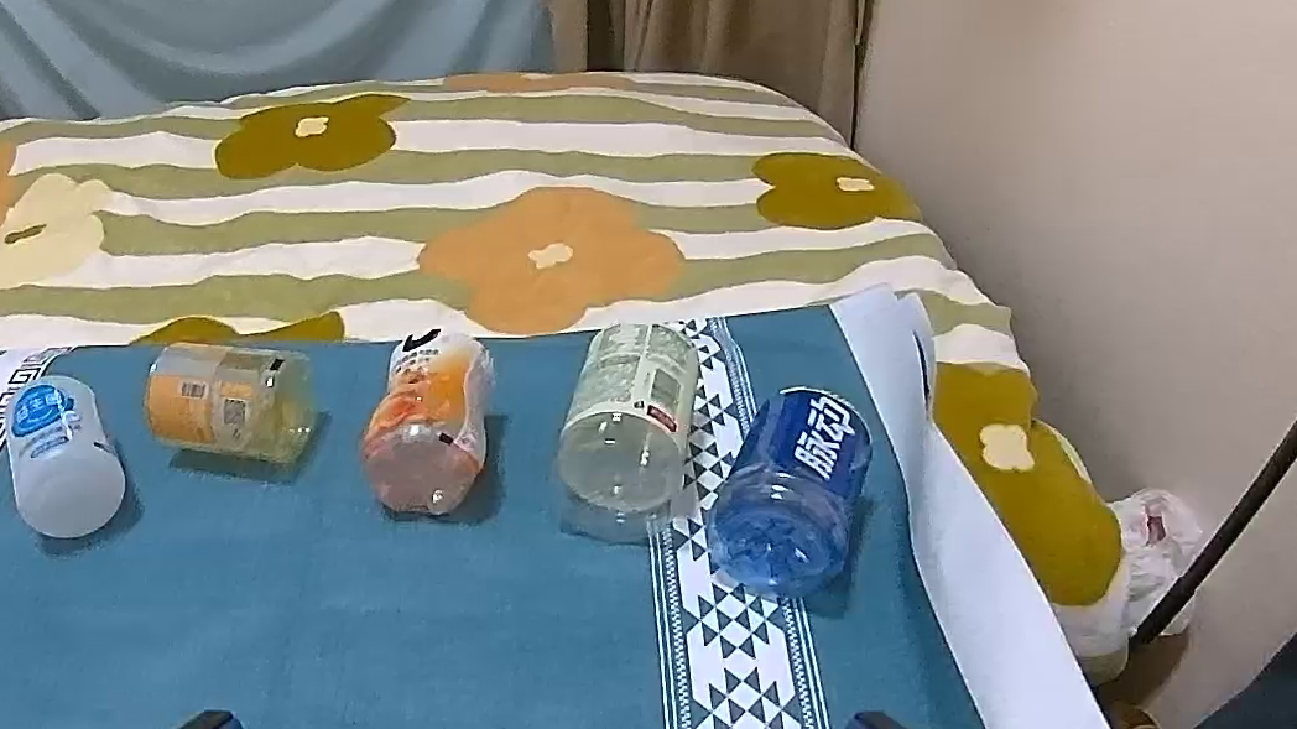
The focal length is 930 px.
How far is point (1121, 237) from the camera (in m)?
0.843
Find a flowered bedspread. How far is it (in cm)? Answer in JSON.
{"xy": [467, 202], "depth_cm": 108.7}
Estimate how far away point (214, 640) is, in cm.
41.6
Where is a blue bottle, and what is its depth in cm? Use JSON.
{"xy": [776, 526], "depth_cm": 40.4}
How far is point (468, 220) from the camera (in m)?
1.059
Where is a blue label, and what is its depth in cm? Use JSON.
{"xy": [818, 436], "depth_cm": 42.2}
